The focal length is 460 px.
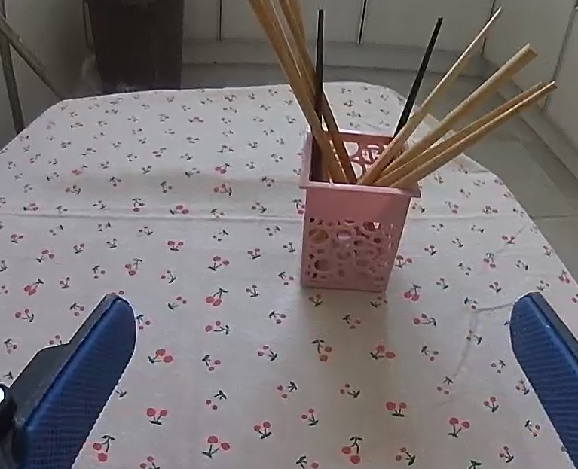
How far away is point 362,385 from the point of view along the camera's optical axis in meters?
0.30

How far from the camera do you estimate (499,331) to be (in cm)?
32.8

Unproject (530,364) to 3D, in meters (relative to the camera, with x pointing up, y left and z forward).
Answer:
(-0.031, -0.053, 0.092)

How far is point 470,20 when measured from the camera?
1209mm

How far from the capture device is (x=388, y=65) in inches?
51.73

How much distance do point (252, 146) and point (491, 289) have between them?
280 mm

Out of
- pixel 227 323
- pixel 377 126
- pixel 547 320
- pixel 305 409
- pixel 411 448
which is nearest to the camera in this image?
pixel 547 320

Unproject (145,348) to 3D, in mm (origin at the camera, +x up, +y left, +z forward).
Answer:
(-81, 99, 307)

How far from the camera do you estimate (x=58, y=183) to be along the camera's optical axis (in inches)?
16.94

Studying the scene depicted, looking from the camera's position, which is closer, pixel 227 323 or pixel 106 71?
pixel 227 323

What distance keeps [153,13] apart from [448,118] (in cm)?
84.5

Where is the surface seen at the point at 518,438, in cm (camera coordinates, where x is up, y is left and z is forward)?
(-14.1, -14.6, 26.1)

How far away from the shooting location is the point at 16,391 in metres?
0.07

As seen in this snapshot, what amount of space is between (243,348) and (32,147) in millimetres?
359

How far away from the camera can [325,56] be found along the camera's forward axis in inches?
50.54

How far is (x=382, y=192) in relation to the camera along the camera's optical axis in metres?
0.29

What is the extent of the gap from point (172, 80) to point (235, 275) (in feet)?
2.77

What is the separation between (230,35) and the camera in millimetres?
1206

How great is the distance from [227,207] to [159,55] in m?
0.71

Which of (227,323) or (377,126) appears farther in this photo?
(377,126)

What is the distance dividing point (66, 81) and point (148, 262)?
886mm

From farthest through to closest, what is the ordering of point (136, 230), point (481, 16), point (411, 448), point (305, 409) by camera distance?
point (481, 16), point (136, 230), point (305, 409), point (411, 448)

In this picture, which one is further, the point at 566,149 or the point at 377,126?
the point at 566,149
